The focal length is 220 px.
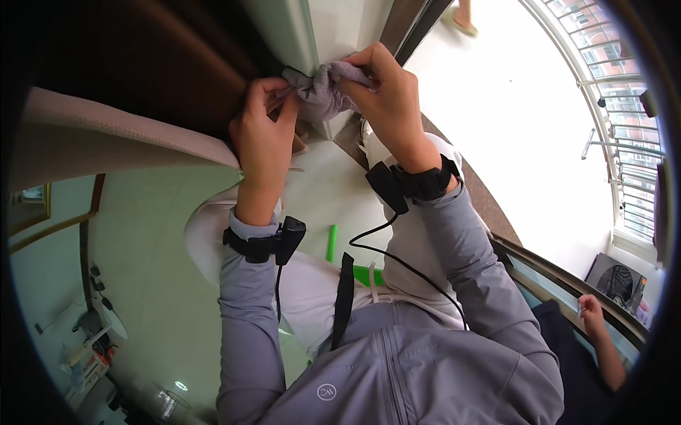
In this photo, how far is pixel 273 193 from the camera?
230 millimetres

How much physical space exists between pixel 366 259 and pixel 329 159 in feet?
1.23

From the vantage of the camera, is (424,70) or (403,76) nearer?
(403,76)

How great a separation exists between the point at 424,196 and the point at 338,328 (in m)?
0.27

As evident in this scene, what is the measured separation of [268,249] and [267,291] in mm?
67

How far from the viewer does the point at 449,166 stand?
0.21 metres

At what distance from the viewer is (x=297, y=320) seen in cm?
34.1

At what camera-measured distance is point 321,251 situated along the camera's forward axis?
765 millimetres

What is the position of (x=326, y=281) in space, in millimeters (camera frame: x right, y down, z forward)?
(-25, 126, 389)

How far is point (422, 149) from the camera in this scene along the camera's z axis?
20.3 centimetres

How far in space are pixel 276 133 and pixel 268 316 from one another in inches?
9.74

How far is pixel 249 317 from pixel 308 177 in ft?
1.73

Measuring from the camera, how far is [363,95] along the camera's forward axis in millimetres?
180

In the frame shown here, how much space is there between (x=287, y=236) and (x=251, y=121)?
6.28 inches

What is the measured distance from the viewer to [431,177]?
0.696 feet

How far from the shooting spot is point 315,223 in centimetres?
74.7

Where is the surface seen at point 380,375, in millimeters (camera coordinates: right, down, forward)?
(43, 171, 179)

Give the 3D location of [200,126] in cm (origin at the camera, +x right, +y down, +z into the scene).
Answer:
(-13.8, -8.6, 17.2)

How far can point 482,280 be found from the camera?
0.22m
